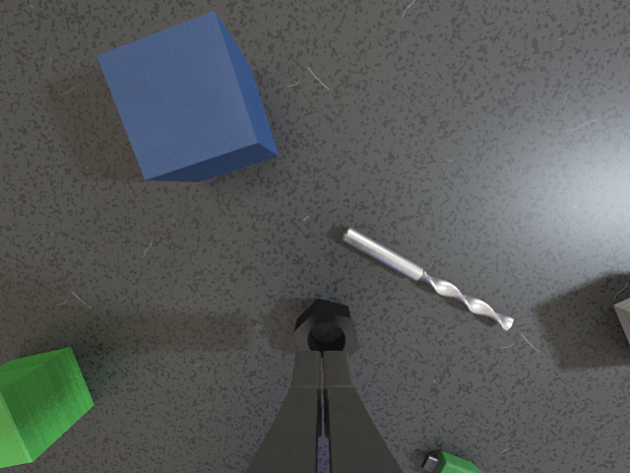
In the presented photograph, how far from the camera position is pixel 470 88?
121mm

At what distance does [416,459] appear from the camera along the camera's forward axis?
0.151 metres

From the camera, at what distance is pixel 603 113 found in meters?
0.120

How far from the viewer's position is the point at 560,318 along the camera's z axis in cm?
13.5

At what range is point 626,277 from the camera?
0.131 meters

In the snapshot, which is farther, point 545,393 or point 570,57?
point 545,393

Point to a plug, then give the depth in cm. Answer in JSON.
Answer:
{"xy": [448, 464], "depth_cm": 14.2}

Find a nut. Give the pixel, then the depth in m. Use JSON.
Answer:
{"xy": [326, 314], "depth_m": 0.126}

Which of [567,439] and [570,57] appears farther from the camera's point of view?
[567,439]

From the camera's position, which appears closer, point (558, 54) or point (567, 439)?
point (558, 54)

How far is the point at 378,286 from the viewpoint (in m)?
0.137

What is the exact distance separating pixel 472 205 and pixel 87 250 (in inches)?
7.12

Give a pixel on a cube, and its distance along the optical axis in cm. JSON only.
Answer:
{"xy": [189, 102], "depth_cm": 9.0}

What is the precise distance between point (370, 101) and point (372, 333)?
106mm

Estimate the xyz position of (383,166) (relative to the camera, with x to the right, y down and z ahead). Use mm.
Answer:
(30, -31, 128)

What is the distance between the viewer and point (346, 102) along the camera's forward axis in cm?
12.4

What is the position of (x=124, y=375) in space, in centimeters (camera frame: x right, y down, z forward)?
(-9.9, 7.2, 15.1)

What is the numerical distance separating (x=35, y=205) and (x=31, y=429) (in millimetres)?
98

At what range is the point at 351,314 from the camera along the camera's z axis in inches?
5.50

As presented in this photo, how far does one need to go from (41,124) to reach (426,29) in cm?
17.2
